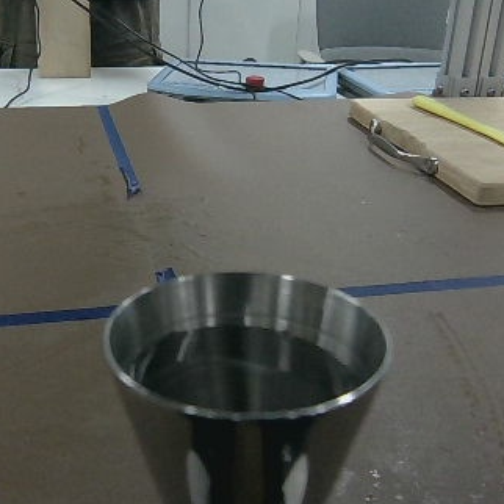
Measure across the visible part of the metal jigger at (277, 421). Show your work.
Real span ≈ 5.0 cm
Edge pixels: (132, 421), (360, 421)
Apparent span = 360 - 132 = 228 px
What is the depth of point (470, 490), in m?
0.252
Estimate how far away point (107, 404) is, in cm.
29.1
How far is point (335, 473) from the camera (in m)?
0.166
